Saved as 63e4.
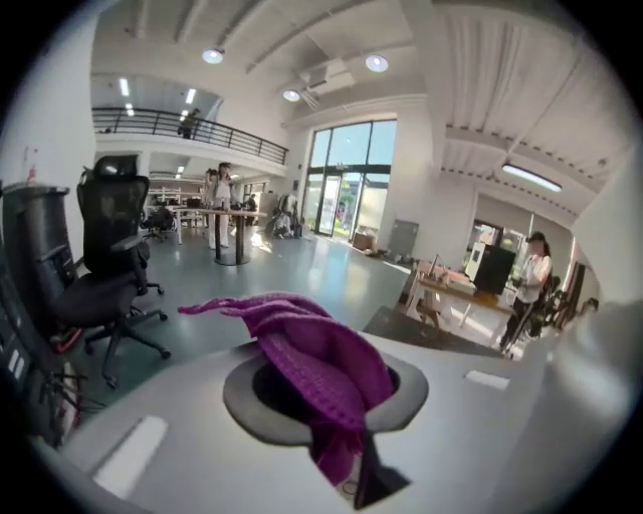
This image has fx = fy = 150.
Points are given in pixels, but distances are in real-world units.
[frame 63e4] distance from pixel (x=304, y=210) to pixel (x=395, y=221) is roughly 3.33m
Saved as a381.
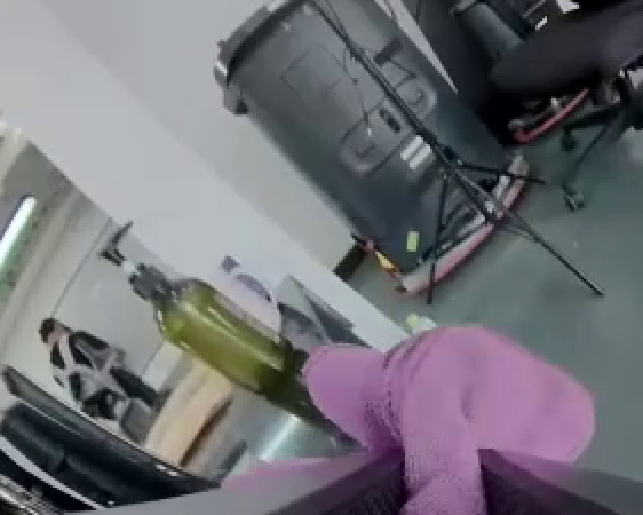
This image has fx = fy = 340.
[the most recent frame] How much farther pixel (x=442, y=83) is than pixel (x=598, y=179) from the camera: 0.22m.
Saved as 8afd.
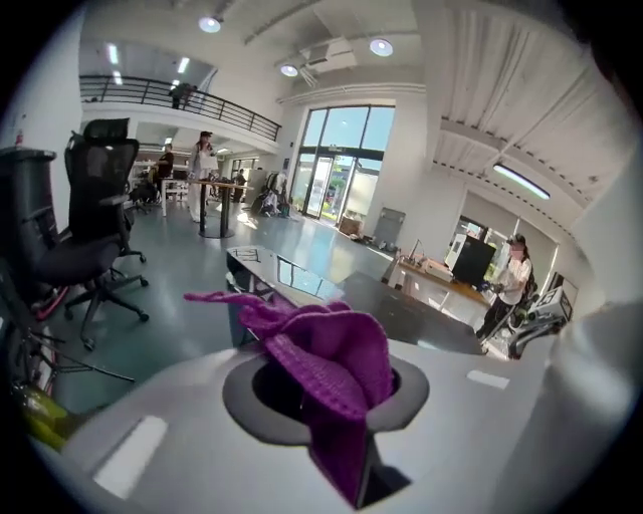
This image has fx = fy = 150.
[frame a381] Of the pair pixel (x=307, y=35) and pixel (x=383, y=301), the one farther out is pixel (x=383, y=301).
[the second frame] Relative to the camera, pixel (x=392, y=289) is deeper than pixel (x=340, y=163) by 0.35m.
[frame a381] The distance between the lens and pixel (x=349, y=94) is 1.01m.
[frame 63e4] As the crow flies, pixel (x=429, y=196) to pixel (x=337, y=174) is 2.92m.
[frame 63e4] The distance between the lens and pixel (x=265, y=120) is 4.03m.
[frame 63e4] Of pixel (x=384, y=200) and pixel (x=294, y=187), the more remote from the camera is pixel (x=294, y=187).
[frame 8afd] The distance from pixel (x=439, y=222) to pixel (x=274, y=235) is 3.80m.
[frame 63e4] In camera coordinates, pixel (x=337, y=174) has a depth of 4.67m.
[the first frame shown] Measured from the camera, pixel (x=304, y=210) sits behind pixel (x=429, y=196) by 2.54m.
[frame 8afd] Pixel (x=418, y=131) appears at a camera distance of 2.76m.
